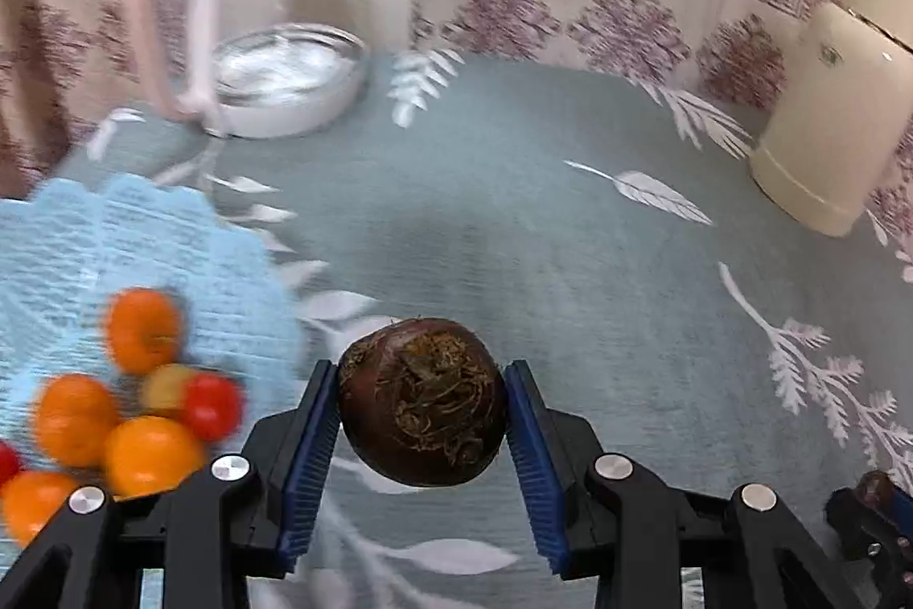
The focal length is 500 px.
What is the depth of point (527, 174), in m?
0.34
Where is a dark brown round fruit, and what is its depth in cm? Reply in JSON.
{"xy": [421, 390], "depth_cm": 10.5}
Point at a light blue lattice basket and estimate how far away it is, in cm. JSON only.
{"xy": [1, 314], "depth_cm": 18.8}
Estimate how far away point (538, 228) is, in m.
0.30
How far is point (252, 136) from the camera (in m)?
0.36
